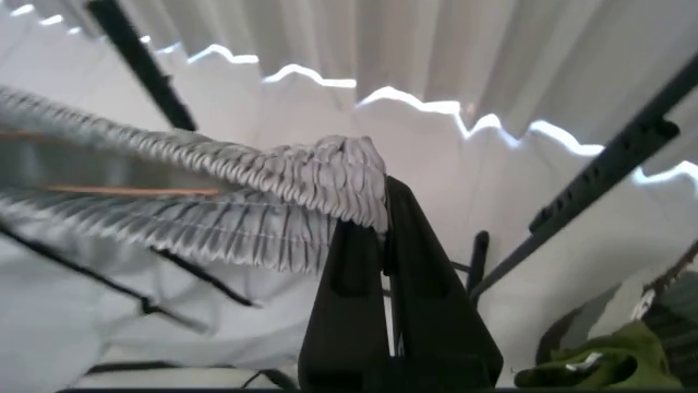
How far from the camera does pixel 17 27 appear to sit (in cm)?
168.9

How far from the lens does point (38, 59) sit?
158.0 centimetres

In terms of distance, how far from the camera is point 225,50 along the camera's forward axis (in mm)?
1507

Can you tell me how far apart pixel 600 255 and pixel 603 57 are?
56.1 cm

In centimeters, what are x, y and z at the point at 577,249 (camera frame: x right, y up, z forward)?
(69.1, -15.4, 104.8)

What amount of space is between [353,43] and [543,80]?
0.61m

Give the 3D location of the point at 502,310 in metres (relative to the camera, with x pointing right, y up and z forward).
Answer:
(0.434, -0.315, 0.981)

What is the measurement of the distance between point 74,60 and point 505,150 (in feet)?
6.13

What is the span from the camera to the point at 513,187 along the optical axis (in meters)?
1.16

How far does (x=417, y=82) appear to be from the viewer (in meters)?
1.26

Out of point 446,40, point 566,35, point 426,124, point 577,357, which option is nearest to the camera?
point 577,357

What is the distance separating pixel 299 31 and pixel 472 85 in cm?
63.9

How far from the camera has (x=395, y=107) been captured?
4.408 feet

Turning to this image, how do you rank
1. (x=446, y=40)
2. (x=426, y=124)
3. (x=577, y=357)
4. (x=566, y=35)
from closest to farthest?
(x=577, y=357) → (x=566, y=35) → (x=446, y=40) → (x=426, y=124)

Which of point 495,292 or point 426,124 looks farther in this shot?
point 426,124

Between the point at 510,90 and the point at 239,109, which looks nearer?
the point at 510,90

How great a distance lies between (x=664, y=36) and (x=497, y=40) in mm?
375

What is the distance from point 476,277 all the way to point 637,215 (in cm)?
57.1

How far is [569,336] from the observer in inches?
29.81

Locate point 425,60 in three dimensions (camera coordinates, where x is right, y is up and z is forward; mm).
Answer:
(262, 455, 1166)

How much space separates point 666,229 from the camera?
1.06 m

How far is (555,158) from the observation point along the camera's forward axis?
1197 millimetres

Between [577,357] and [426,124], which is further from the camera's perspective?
[426,124]
